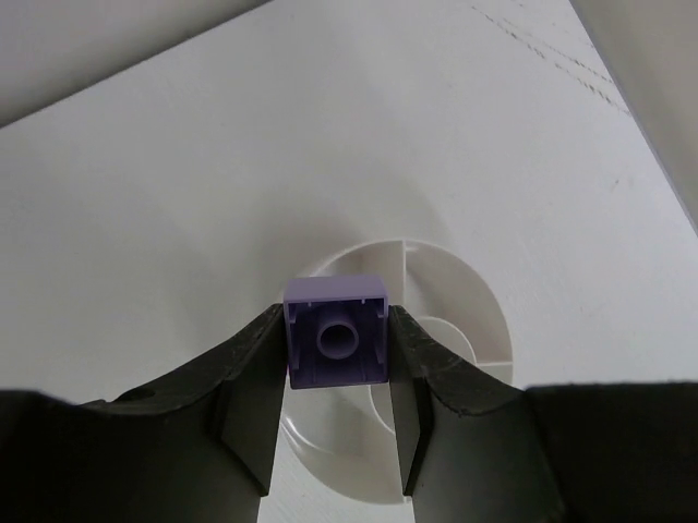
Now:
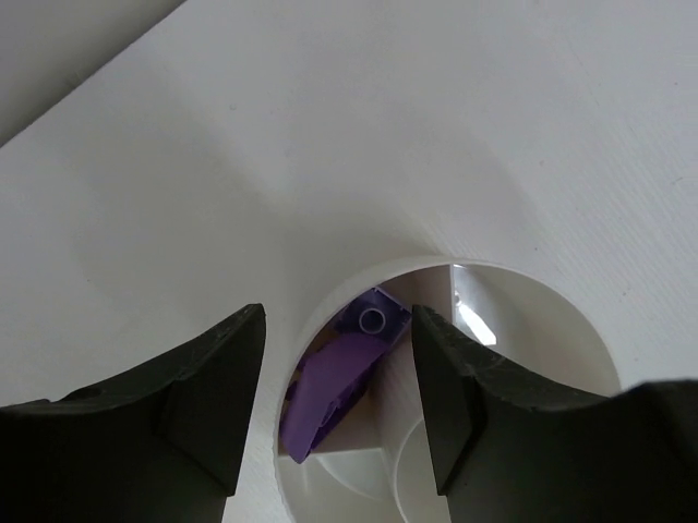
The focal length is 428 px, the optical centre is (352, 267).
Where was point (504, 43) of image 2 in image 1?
[429, 109]
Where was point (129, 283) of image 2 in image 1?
[116, 258]
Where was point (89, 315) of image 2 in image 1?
[73, 284]
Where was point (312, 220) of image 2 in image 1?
[282, 220]
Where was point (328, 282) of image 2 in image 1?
[292, 271]
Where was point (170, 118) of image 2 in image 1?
[171, 124]
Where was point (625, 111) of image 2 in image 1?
[507, 168]
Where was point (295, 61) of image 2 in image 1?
[278, 97]
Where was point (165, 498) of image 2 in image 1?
on the gripper
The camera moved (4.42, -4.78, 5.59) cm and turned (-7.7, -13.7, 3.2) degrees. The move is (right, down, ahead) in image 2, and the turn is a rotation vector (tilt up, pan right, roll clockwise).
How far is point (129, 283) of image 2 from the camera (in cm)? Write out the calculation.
In image 1: (116, 258)
Lens distortion: small
Without the rotation = (116, 258) rotated by (7.7, 13.7, -3.2) degrees = (233, 213)
Shift in x = 233 − 129 = 104 px
Pixels from centre = 233 − 352 = -119 px
Depth = (focal length × move right − pixels from centre × move ahead) ÷ shift = (428 × 4.42 − (-119) × 5.59) ÷ 104 = (1891.76 − (-665.21)) ÷ 104 = 2556.97 ÷ 104 = 24.6 cm
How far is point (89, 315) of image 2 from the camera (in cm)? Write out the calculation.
In image 1: (73, 284)
Lens distortion: small
Without the rotation = (73, 284) rotated by (7.7, 13.7, -3.2) degrees = (201, 239)
Shift in x = 201 − 89 = 112 px
Pixels from centre = 201 − 352 = -151 px
Depth = (focal length × move right − pixels from centre × move ahead) ÷ shift = (428 × 4.42 − (-151) × 5.59) ÷ 112 = (1891.76 − (-844.09)) ÷ 112 = 2735.85 ÷ 112 = 24.4 cm
